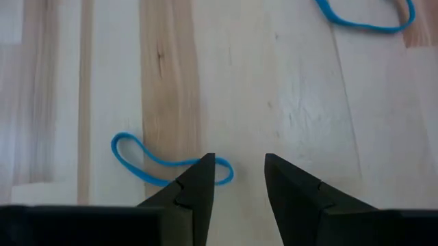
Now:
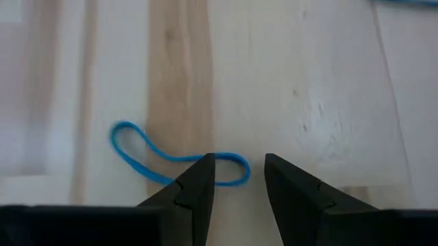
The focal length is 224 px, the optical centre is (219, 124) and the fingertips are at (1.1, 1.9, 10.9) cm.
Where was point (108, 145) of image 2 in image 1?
[110, 153]
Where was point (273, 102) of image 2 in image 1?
[251, 112]
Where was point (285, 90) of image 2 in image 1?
[261, 102]
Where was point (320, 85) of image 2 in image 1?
[290, 97]
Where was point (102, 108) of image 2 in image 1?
[102, 121]
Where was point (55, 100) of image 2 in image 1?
[57, 112]
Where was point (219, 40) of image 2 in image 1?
[204, 58]
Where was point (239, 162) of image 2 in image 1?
[223, 164]
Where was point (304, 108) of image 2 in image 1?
[277, 117]
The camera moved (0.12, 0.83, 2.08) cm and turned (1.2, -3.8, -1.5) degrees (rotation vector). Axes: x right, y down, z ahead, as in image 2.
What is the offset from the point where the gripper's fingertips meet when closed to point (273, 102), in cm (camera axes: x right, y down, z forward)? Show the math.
Match in image 1: (251, 112)
Lens distortion: small
Without the rotation = (251, 112) rotated by (-1.2, 3.8, 1.5) degrees = (267, 118)
Shift in y = 118 - 102 = 16 px
Pixels from centre = 118 - 124 = -6 px
Depth = (focal length * move down - pixels from centre * move ahead) / shift = (224 * 0.83 - (-6) * 2.08) / 16 = (185.92 - (-12.48)) / 16 = 198.4 / 16 = 12.4 cm
Right of the camera = (x - centre x) * depth / focal length = (273 - 219) * 12.4 / 224 = 3.0 cm
Down from the camera = (y - centre y) * depth / focal length = (102 - 124) * 12.4 / 224 = -1.2 cm
From the fingertips = (right, down, depth) - fingertips = (3.0, -1.2, 12.4) - (1.1, 1.9, 10.9) = (1.9, -3.1, 1.5) cm
Would the fingertips close on that exact spot? no
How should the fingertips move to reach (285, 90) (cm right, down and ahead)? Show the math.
Match in image 1: (261, 102)
Lens distortion: small
Without the rotation = (261, 102) rotated by (-1.2, 3.8, 1.5) degrees = (277, 108)
Shift in y = 108 - 90 = 18 px
Pixels from centre = 108 - 124 = -16 px
Depth = (focal length * move down - pixels from centre * move ahead) / shift = (224 * 0.83 - (-16) * 2.08) / 18 = (185.92 - (-33.28)) / 18 = 219.2 / 18 = 12.2 cm
Right of the camera = (x - centre x) * depth / focal length = (285 - 219) * 12.2 / 224 = 3.6 cm
Down from the camera = (y - centre y) * depth / focal length = (90 - 124) * 12.2 / 224 = -1.9 cm
From the fingertips = (right, down, depth) - fingertips = (3.6, -1.9, 12.2) - (1.1, 1.9, 10.9) = (2.5, -3.8, 1.3) cm
Would the fingertips close on that exact spot? no
